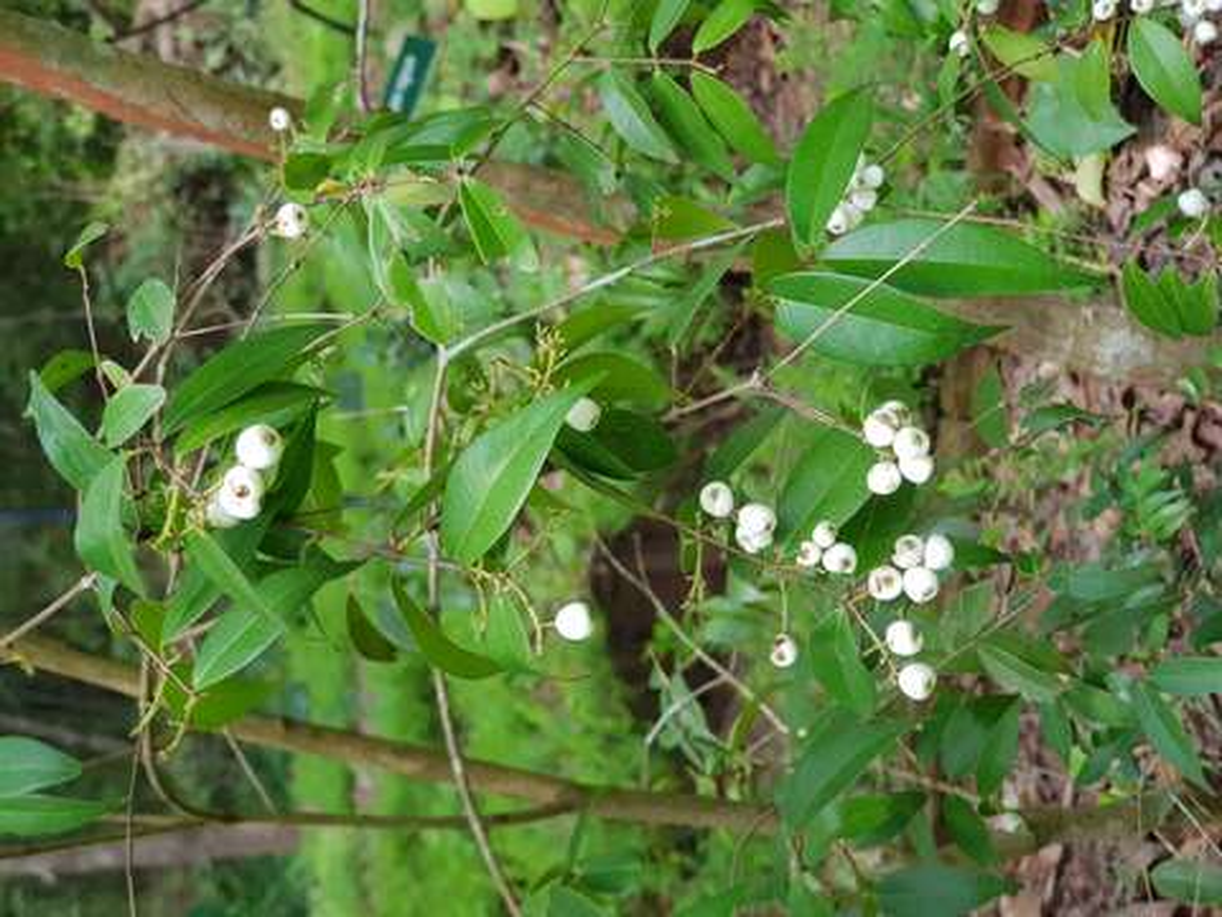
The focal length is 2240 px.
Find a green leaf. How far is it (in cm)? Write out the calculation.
Pixel: (950, 261)
Edges: (828, 248), (1095, 278)
Span in pixels = √((1095 - 828)² + (278 - 248)²) = 269 px
True span ≈ 8.3 cm
Depth = focal length · true span / span in pixels = 2240 · 8.3 / 269 = 69.1 cm
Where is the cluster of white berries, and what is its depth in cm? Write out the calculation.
Pixel: (245, 477)
Edges: (222, 526), (271, 429)
Span in pixels = √((271 - 222)² + (526 - 429)²) = 109 px
True span ≈ 3.3 cm
Depth = focal length · true span / span in pixels = 2240 · 3.3 / 109 = 67.8 cm
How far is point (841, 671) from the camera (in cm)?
79.3
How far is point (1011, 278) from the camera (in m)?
0.681
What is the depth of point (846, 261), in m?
0.710
